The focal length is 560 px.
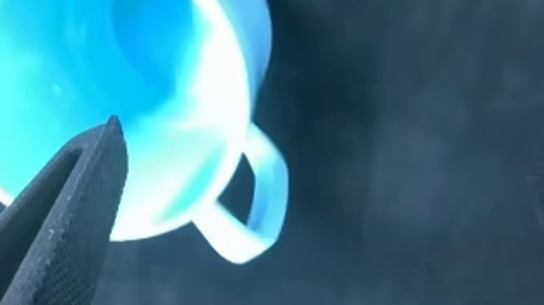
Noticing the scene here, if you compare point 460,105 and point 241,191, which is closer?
point 460,105

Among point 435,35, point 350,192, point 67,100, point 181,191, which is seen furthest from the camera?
point 350,192

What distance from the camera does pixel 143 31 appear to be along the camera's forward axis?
21.7 cm

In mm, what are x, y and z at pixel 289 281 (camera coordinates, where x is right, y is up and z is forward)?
(8, -59, 251)

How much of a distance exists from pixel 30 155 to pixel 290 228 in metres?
0.12

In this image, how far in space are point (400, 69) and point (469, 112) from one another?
0.107 ft

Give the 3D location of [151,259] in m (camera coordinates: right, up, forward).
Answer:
(-0.055, -0.049, 0.254)

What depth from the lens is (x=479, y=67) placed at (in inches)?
8.35

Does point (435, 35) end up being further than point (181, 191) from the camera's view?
Yes

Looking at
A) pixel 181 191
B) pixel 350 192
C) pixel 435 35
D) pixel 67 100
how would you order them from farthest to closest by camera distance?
1. pixel 350 192
2. pixel 435 35
3. pixel 67 100
4. pixel 181 191

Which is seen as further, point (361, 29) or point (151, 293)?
point (151, 293)

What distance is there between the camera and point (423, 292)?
0.808 ft

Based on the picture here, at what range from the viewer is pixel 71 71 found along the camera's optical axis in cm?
18.4

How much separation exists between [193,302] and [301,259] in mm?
57

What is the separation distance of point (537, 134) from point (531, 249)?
0.05m

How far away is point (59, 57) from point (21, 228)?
0.328ft

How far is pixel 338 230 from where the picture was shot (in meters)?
0.24

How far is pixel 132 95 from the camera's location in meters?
0.21

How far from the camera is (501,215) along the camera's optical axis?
0.762 ft

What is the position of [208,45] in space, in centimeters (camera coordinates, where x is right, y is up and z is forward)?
(-2.4, 4.1, 21.7)

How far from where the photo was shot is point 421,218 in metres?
0.23

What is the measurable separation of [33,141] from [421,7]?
0.461ft

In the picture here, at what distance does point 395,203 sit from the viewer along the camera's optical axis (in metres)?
0.23
